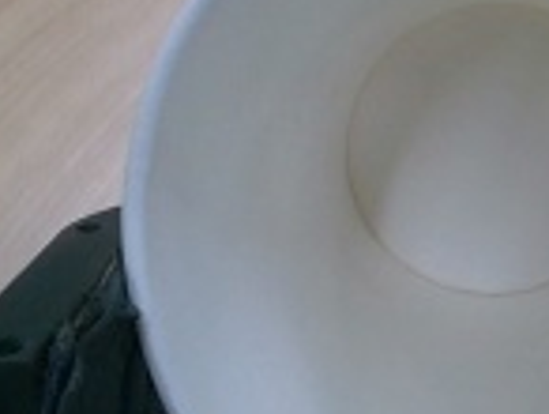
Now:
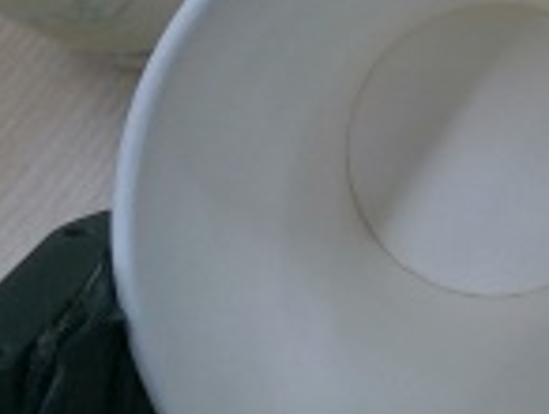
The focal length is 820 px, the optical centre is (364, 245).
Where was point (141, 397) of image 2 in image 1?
on the gripper
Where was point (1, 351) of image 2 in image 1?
on the gripper
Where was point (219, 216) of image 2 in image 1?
moved
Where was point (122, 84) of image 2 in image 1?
out of view
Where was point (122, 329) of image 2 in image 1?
on the gripper
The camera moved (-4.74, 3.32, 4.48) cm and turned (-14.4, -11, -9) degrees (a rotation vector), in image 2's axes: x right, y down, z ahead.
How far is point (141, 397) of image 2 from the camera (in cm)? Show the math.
In image 1: it moves with the camera, so can't triangulate
Depth by eye ≈ 8.8 cm
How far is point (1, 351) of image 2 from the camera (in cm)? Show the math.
In image 1: it moves with the camera, so can't triangulate
Depth by eye ≈ 6.9 cm
